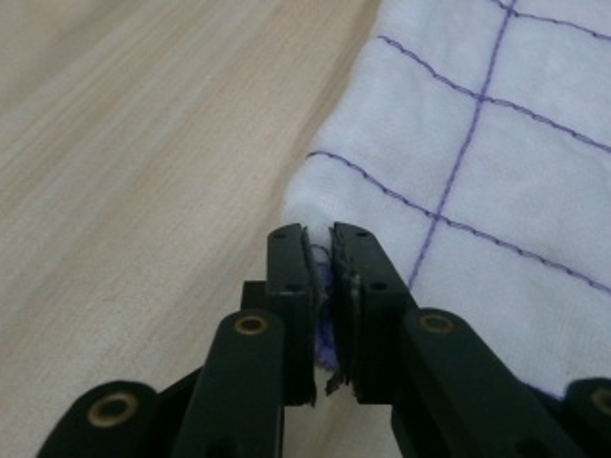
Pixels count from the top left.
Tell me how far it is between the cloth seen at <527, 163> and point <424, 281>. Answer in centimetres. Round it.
5
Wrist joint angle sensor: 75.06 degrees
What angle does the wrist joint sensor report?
The wrist joint sensor reports 75.06 degrees.
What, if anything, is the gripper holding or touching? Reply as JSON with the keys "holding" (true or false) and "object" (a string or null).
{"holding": true, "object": "corner of a cloth"}
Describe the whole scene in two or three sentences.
A black two-fingered gripper is closed on the corner of a white cloth with a grid of purple stitched lines. The cloth lies on a pale surface with a wood grain, which is bare on the left side of the view.
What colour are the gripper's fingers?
Black
